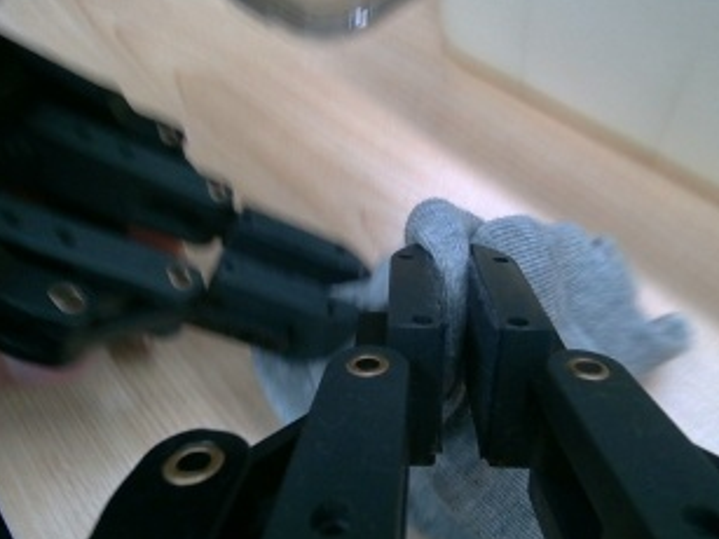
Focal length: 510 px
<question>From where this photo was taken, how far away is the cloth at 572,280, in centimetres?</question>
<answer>Approx. 10.5 cm.</answer>
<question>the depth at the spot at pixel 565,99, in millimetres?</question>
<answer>Approx. 180 mm.</answer>
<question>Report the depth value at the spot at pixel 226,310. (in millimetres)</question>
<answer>Approx. 127 mm.</answer>
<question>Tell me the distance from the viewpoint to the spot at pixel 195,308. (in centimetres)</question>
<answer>Approx. 12.1 cm.</answer>
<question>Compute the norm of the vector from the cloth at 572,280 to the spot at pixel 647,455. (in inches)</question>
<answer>Approx. 2.3 in.</answer>
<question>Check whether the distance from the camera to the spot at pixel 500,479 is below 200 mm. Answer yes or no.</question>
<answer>Yes.</answer>
